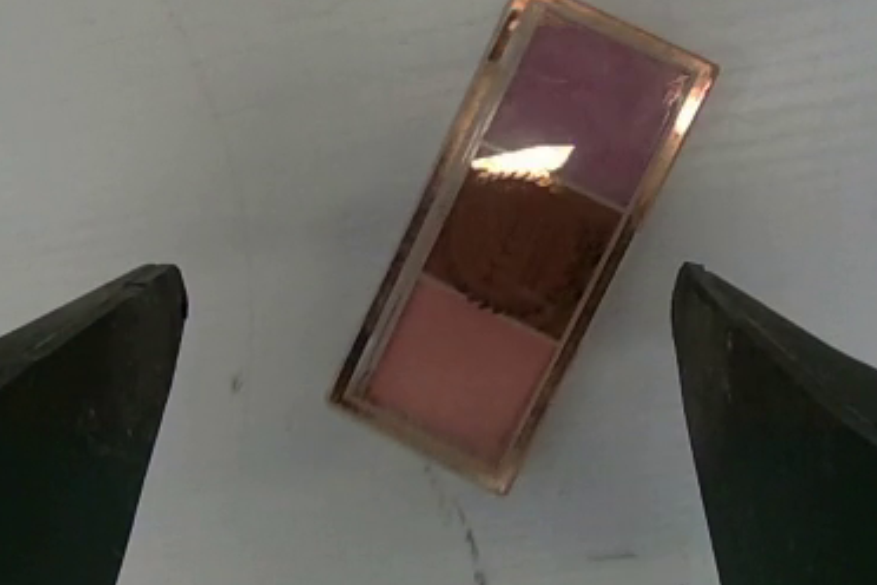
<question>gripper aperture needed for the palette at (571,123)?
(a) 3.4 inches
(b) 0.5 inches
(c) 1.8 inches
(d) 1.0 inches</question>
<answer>c</answer>
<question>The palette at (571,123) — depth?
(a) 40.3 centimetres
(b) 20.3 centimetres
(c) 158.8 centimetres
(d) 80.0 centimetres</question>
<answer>b</answer>
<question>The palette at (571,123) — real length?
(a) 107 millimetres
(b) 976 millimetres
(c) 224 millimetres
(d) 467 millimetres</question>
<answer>a</answer>
